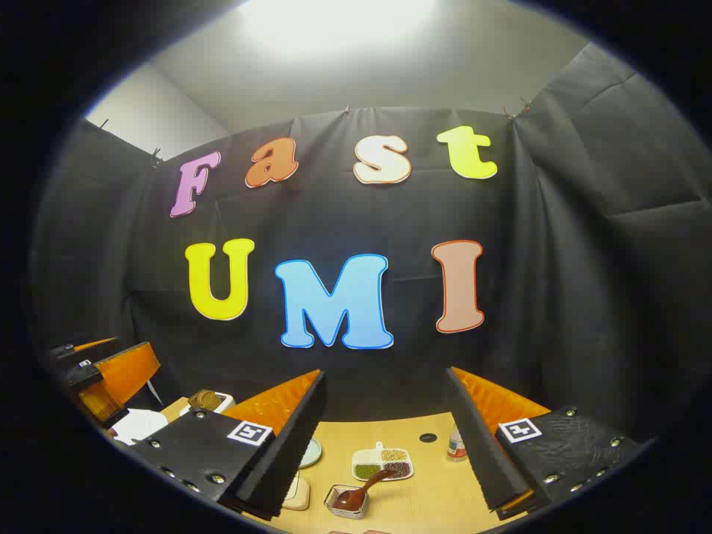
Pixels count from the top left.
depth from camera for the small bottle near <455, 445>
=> Approx. 14.6 in.
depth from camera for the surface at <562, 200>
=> Approx. 19.3 in.
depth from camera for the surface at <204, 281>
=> Approx. 28.7 in.
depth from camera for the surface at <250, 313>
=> Approx. 27.8 in.
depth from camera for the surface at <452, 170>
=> Approx. 27.3 in.
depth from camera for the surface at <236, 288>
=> Approx. 28.4 in.
